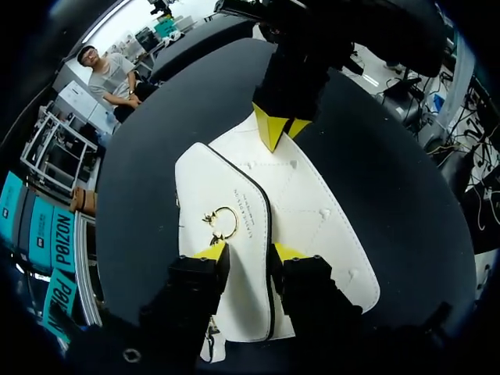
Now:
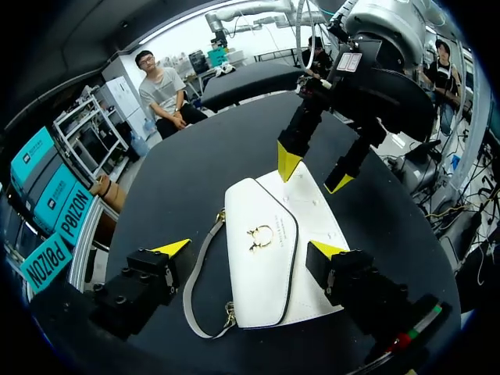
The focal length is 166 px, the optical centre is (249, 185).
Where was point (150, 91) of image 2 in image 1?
[100, 83]
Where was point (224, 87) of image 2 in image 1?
[173, 54]
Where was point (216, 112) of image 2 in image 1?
[168, 80]
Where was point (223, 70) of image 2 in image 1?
[171, 39]
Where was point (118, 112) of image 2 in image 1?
[77, 116]
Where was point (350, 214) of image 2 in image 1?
[341, 164]
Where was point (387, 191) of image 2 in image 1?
[382, 130]
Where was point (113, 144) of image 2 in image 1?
[82, 150]
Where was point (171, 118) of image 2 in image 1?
[127, 102]
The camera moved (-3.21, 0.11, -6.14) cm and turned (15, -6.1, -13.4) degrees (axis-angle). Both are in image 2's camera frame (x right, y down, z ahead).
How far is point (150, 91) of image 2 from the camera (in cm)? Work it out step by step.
Same point in image 1: (100, 83)
Lens distortion: too large to triangulate
Estimated depth ≈ 123.5 cm
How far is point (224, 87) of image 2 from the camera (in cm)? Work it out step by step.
Same point in image 1: (173, 54)
Lens distortion: too large to triangulate
Estimated depth ≈ 100.4 cm
